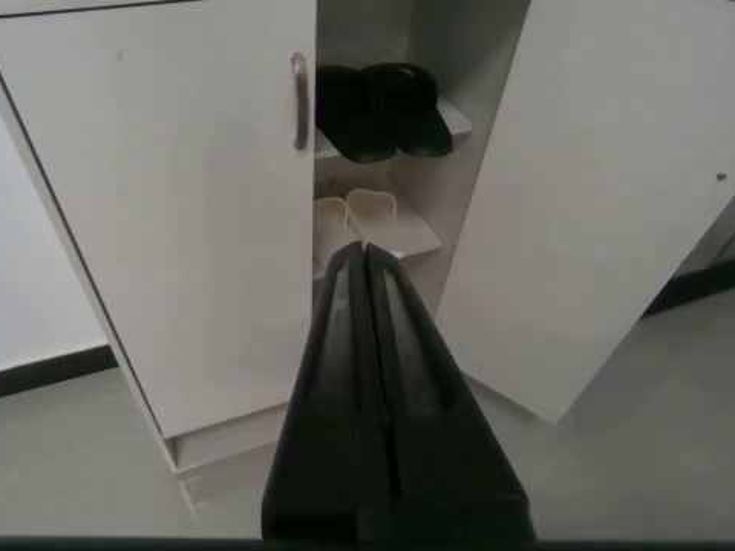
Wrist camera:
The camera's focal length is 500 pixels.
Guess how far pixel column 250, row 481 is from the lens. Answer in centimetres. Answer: Depth: 80.8 cm.
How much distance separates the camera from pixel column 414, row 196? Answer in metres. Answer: The camera is 0.805 m from pixel column 414, row 196.
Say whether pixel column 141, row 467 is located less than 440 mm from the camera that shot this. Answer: No.
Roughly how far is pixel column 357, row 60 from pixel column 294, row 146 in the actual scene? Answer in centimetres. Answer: Straight line: 31.9 cm.
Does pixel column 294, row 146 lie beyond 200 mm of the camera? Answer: Yes.
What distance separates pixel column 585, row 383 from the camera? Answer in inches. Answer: 27.4 in, roughly.
